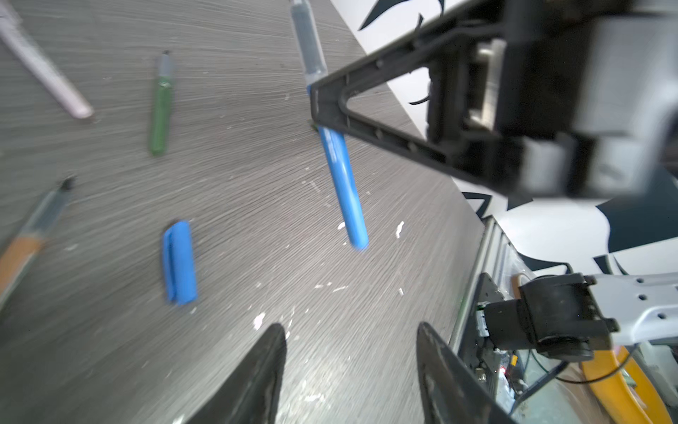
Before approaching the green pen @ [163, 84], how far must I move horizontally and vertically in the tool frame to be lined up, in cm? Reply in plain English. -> In the gripper frame, pointing the fingers straight at the green pen @ [163, 84] calls for a shift of 18.2 cm left and 8.1 cm up.
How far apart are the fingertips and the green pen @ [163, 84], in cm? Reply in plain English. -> The separation between the fingertips and the green pen @ [163, 84] measures 28.1 cm.
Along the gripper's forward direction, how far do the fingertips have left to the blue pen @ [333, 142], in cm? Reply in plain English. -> The remaining forward travel before the fingers are even with the blue pen @ [333, 142] is 5.8 cm.
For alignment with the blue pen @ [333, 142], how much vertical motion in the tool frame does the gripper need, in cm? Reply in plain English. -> Measured in the wrist cam image, the blue pen @ [333, 142]'s vertical distance from the end effector's aim line is 6.0 cm up.
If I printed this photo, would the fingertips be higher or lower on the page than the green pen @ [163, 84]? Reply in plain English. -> The fingertips are lower in the photo.
